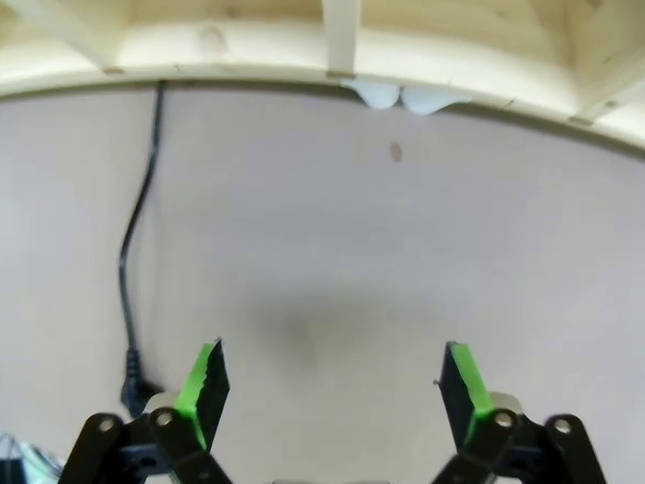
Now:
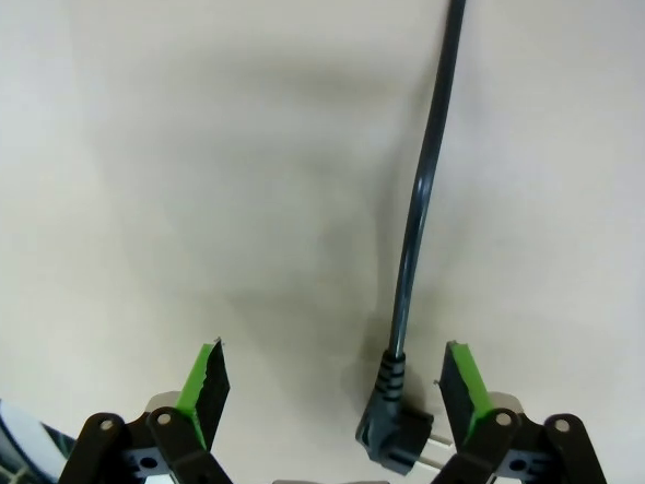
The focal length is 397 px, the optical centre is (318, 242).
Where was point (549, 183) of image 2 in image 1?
[196, 255]
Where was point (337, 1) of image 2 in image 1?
[105, 183]
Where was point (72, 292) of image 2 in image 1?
[8, 323]
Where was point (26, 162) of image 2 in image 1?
out of view
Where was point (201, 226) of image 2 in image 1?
[60, 286]
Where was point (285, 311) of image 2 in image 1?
[92, 328]
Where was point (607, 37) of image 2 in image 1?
[226, 171]
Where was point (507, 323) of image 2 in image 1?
[192, 335]
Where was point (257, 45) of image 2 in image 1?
[79, 204]
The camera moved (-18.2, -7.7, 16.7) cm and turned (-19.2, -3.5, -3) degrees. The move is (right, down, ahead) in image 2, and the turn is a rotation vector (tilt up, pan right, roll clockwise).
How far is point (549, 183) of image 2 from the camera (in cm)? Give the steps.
In image 1: (196, 255)
Lens distortion: too large to triangulate
Depth by eye ≈ 15.2 cm
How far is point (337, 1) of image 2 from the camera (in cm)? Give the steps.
In image 1: (105, 183)
Lens distortion: too large to triangulate
Depth by eye ≈ 14.0 cm
